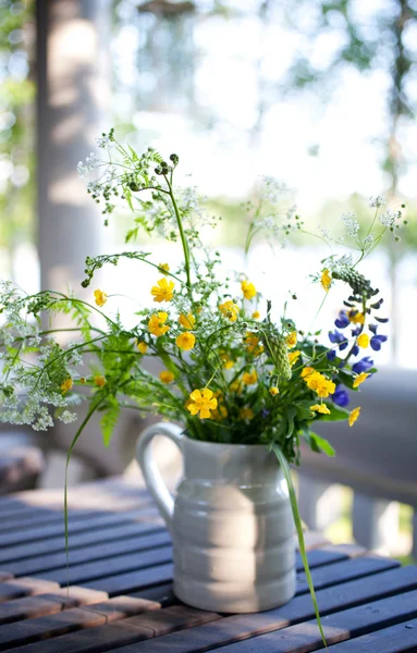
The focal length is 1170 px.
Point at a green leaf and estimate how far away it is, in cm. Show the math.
Pixel: (299, 533)
Edges: (276, 444), (326, 647)
Span in the image = sqrt((326 - 276)^2 + (647 - 444)^2) = 209 px
Real span ≈ 18.7 cm
Depth = focal length * real span / span in the image = 1170 * 18.7 / 209 = 104.7 cm
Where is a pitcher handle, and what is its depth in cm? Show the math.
Pixel: (154, 469)
Edges: (155, 424), (170, 530)
Span in the image = sqrt((170 - 155)^2 + (530 - 424)^2) = 107 px
Real span ≈ 11.2 cm
Depth = focal length * real span / span in the image = 1170 * 11.2 / 107 = 122.5 cm
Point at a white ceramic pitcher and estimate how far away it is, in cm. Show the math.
Pixel: (224, 524)
Edges: (176, 426), (264, 608)
Span in the image = sqrt((264 - 176)^2 + (608 - 426)^2) = 202 px
Real span ≈ 19.4 cm
Depth = focal length * real span / span in the image = 1170 * 19.4 / 202 = 112.4 cm
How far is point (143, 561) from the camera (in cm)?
129.5
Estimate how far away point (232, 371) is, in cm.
118.0
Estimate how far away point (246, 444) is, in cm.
111.7
